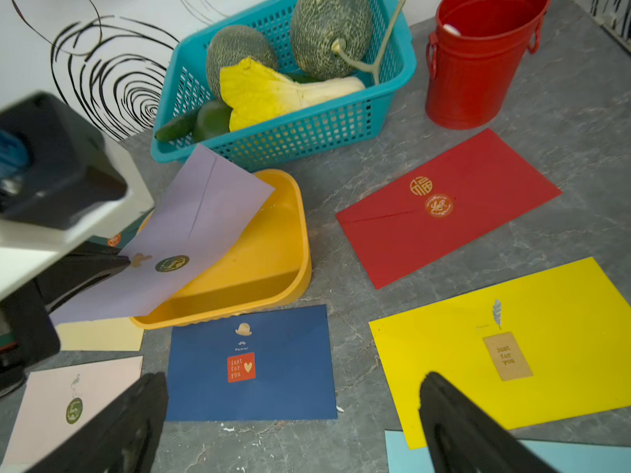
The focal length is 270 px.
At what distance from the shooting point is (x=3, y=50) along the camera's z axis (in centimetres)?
42.2

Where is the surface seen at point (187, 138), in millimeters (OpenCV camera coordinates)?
(-205, -145, 406)

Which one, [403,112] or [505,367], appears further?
[403,112]

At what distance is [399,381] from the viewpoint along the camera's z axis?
0.277 m

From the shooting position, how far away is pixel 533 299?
280 mm

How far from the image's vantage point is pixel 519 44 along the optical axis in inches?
11.13

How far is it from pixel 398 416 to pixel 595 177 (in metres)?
0.315

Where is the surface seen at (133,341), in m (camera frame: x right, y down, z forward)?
(-0.267, 0.144, 0.366)

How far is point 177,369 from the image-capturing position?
335 millimetres

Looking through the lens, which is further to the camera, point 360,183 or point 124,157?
point 360,183

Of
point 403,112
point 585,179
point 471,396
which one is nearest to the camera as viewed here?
point 471,396

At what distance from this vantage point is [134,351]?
359 millimetres

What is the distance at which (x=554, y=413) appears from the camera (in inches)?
9.65

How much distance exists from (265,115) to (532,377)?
0.386 m

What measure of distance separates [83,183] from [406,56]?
32.4cm

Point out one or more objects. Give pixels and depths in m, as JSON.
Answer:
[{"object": "teal basket", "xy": [290, 135], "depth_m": 0.353}, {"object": "mustard-yellow storage box", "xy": [272, 254], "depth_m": 0.365}, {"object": "navy envelope", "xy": [282, 368], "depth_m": 0.307}, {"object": "table", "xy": [597, 143], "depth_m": 0.324}]

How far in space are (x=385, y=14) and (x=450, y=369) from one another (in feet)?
1.300

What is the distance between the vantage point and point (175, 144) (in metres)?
0.381
